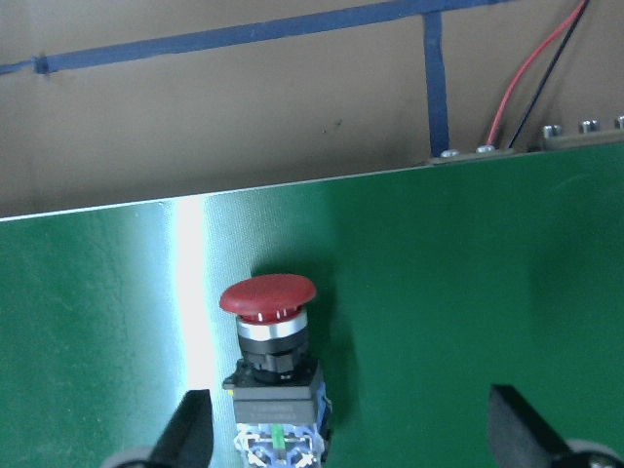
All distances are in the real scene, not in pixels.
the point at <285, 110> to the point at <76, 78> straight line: 13.3 centimetres
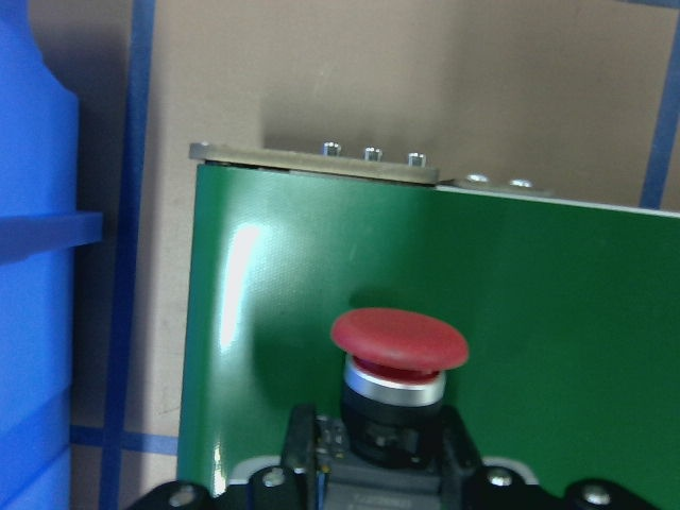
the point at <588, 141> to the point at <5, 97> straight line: 23.3 centimetres
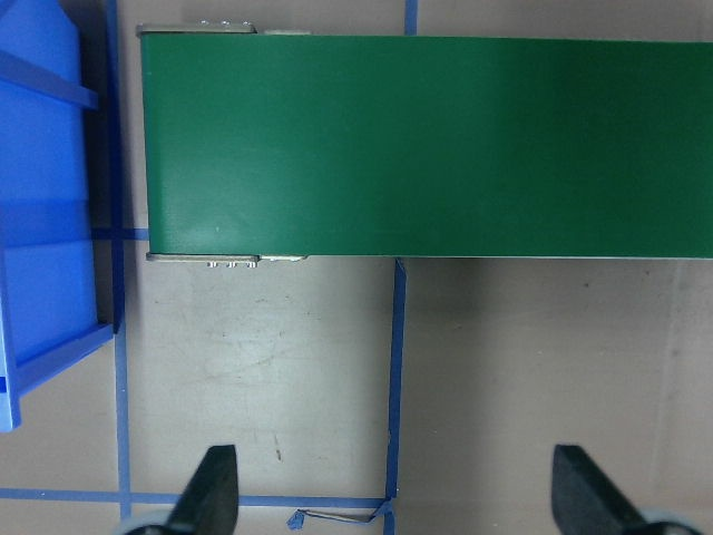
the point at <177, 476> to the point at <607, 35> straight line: 52.7 centimetres
